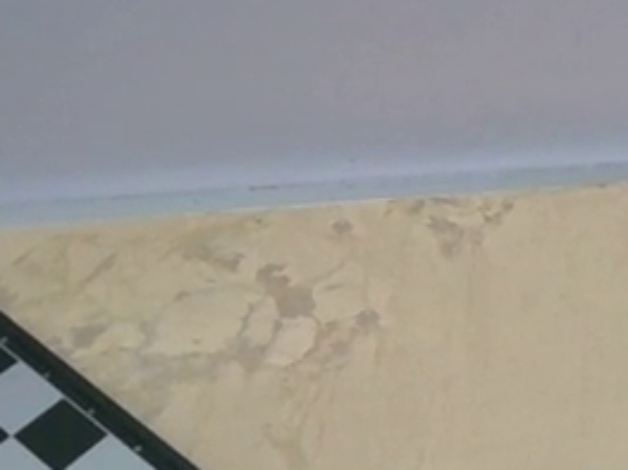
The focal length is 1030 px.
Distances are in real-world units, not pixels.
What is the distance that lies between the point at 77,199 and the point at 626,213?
0.379 metres

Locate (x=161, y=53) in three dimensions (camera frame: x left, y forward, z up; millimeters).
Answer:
(91, 645, 108)

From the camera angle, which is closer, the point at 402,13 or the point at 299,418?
the point at 299,418

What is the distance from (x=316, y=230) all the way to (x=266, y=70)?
0.107 m

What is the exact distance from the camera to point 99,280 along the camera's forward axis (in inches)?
25.43

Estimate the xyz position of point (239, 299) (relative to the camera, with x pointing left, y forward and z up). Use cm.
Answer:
(4.5, 64.1, -4.1)

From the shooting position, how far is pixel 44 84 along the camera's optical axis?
2.116ft

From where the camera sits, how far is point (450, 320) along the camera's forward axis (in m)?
0.641

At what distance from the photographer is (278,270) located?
660 millimetres

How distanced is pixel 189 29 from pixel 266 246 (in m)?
0.142

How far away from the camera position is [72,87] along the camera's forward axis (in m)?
0.651

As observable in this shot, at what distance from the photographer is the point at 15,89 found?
0.645m

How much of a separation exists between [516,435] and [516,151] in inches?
9.71

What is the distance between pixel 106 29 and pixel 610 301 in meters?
0.356

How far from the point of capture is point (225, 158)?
0.711 metres

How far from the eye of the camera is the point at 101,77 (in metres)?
0.648

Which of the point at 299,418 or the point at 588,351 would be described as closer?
the point at 299,418

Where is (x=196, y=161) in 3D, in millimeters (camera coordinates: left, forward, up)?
(77, 707, 48)

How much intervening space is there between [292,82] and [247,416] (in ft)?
0.731

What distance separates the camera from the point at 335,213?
70.2cm
